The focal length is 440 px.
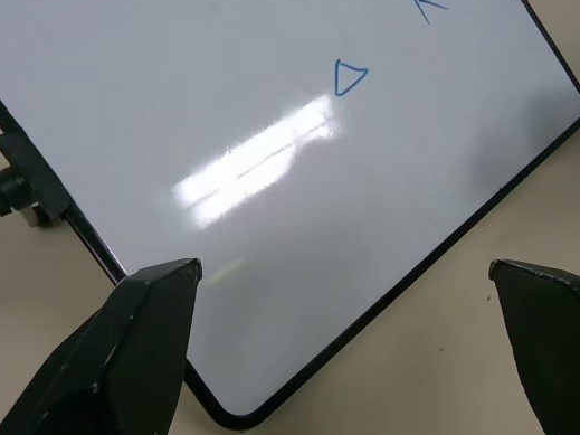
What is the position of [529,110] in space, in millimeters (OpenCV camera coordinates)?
(132, -60, 239)

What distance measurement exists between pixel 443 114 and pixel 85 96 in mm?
157

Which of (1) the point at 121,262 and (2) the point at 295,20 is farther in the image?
(2) the point at 295,20

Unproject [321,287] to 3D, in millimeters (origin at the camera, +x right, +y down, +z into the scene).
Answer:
(13, 28, 175)

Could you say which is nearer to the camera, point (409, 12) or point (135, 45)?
point (135, 45)

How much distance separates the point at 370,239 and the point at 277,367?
0.07 meters

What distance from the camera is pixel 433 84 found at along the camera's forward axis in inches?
8.54

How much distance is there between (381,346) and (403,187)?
0.07 m

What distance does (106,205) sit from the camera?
0.15 metres

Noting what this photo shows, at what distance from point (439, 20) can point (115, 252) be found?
192 mm

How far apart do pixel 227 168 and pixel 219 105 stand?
0.03m

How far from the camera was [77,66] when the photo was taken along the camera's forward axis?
15.9 centimetres

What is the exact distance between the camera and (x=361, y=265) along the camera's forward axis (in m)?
0.18

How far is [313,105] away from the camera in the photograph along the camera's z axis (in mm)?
191

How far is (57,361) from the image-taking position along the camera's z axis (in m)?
0.06

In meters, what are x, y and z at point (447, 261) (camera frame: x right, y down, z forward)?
(0.080, 0.022, 0.219)

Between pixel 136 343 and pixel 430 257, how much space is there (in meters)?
0.15

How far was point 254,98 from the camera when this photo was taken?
0.18 meters

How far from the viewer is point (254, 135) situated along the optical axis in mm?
179

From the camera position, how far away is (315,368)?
166 millimetres

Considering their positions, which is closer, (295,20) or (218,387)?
(218,387)
